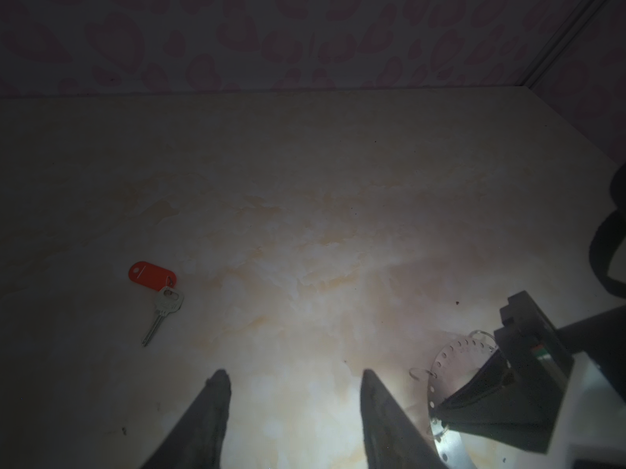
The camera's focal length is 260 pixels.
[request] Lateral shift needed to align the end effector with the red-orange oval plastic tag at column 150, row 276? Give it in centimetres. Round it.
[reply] 14 cm left
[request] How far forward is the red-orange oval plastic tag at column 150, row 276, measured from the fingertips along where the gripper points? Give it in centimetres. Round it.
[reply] 16 cm
